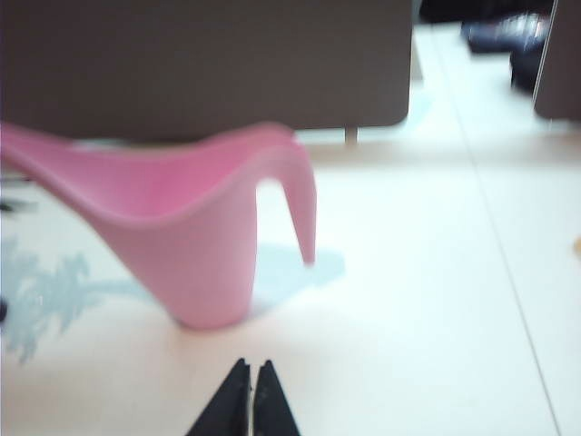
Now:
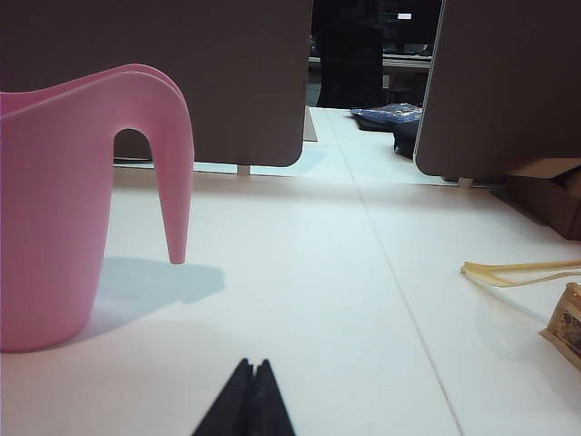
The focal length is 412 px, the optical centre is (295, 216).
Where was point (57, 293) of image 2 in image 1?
[229, 294]
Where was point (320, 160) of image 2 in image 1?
[428, 107]
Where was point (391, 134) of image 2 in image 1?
[508, 59]
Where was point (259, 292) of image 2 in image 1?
[375, 274]
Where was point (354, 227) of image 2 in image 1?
[463, 196]
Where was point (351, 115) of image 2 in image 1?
[462, 38]
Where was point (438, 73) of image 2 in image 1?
[562, 15]
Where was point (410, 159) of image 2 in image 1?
[529, 97]
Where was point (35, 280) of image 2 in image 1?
[215, 288]
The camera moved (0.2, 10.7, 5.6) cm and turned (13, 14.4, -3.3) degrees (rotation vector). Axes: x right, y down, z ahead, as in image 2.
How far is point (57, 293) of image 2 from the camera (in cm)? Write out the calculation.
Match in image 1: (229, 294)
Lens distortion: small
Without the rotation = (229, 294) rotated by (-13, -14.4, 3.3) degrees = (97, 401)
Parallax in y = 401 - 293 = 108 px
Pixels from centre = 401 - 216 = 185 px
Depth = (focal length * move down - pixels from centre * move ahead) / parallax = (412 * 10.7 - 185 * 5.6) / 108 = (4408.4 - 1036) / 108 = 3372.4 / 108 = 31.2 cm
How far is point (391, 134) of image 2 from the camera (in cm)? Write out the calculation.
Match in image 1: (508, 59)
Lens distortion: small
Without the rotation = (508, 59) rotated by (-13, -14.4, 3.3) degrees = (387, 176)
Parallax in y = 176 - 134 = 42 px
Pixels from centre = 176 - 216 = -40 px
Depth = (focal length * move down - pixels from centre * move ahead) / parallax = (412 * 10.7 - (-40) * 5.6) / 42 = (4408.4 - (-224)) / 42 = 4632.4 / 42 = 110.3 cm
